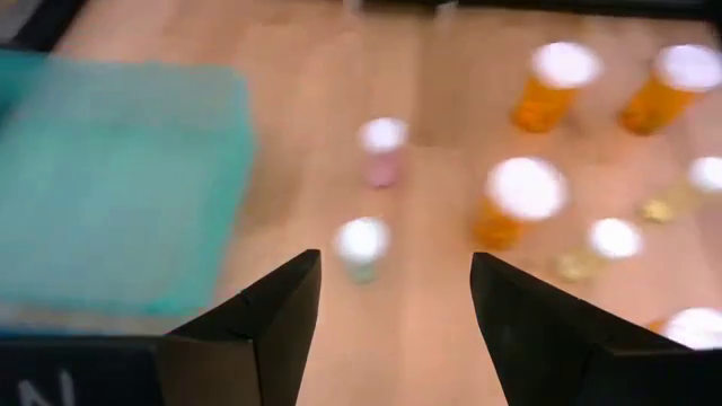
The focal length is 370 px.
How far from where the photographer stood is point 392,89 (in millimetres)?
364

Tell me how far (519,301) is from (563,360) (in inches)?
0.61

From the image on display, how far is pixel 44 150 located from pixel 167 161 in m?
0.11

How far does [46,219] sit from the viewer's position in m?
0.29

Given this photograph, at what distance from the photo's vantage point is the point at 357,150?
0.33 meters

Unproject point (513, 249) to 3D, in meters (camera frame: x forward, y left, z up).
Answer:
(0.286, -0.117, -0.034)

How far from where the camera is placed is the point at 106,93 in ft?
1.01

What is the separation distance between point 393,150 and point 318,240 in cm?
9.1

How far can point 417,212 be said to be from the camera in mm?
300

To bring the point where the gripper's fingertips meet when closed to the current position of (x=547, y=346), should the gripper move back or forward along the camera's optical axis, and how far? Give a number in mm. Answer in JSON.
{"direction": "back", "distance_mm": 41}

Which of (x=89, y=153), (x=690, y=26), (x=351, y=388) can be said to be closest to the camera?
(x=351, y=388)

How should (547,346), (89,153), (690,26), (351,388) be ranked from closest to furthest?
(547,346) < (351,388) < (89,153) < (690,26)

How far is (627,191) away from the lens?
31.2cm

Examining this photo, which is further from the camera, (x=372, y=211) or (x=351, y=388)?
(x=372, y=211)

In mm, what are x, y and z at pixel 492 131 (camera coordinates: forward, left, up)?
(340, -119, 70)

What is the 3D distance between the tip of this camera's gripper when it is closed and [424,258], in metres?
0.18

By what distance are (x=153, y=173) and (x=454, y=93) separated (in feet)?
0.95

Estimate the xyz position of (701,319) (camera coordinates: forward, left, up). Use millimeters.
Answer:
(198, -184, -62)

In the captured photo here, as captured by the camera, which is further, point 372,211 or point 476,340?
point 372,211

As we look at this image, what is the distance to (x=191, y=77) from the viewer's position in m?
0.28

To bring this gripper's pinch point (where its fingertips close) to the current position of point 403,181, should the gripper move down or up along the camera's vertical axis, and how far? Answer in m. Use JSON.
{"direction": "up", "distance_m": 0.041}

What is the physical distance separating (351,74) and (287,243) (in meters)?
0.19

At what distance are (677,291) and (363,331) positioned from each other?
0.779ft

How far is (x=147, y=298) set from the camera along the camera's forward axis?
0.27 metres

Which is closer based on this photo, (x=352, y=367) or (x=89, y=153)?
(x=352, y=367)

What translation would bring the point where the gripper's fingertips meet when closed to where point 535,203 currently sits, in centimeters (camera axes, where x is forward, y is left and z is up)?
(12.2, -9.9, 2.1)

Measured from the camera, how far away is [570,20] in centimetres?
41.5
